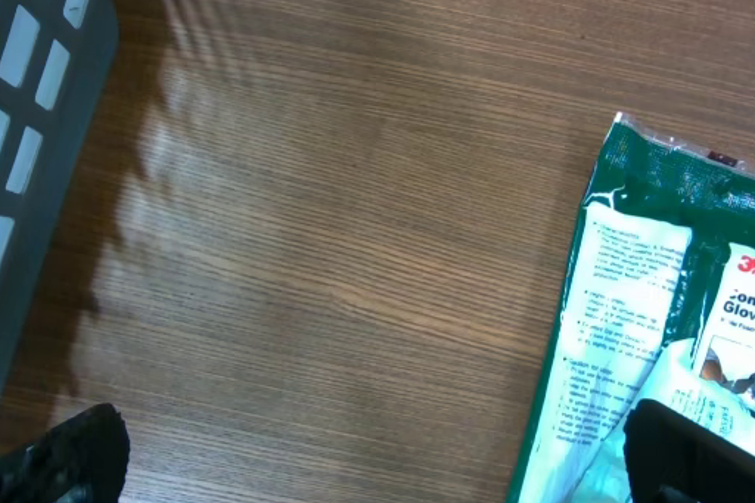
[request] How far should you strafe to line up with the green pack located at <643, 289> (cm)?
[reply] 13.0 centimeters right
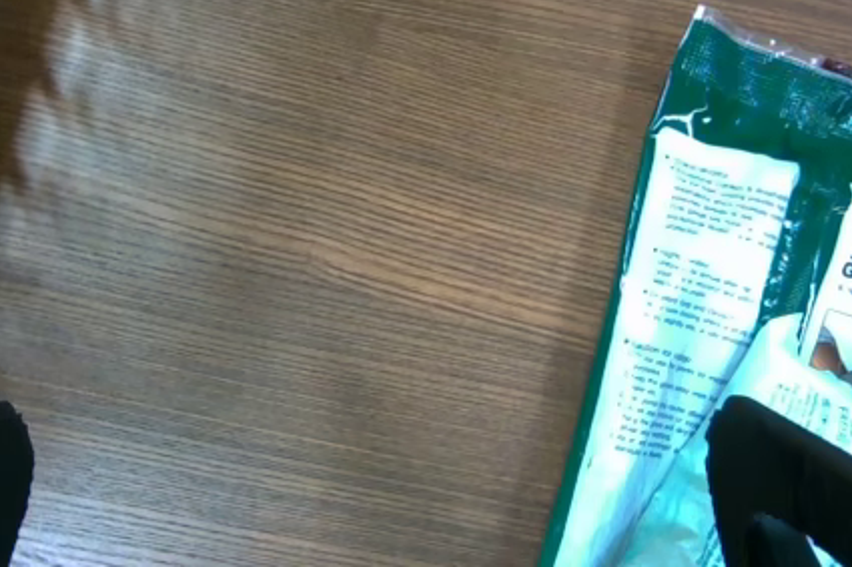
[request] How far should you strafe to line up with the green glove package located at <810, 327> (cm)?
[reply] 15.6 centimeters right
